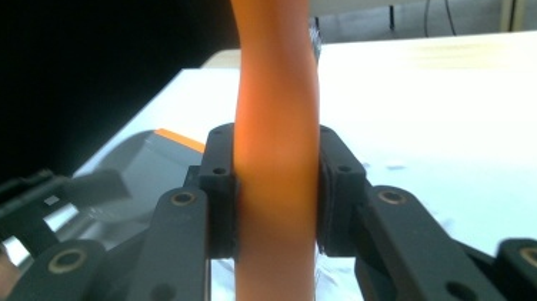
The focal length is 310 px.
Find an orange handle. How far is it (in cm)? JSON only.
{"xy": [276, 147], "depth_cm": 7.7}
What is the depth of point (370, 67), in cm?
41.6
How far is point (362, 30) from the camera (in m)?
1.811
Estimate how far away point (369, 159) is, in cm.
28.4
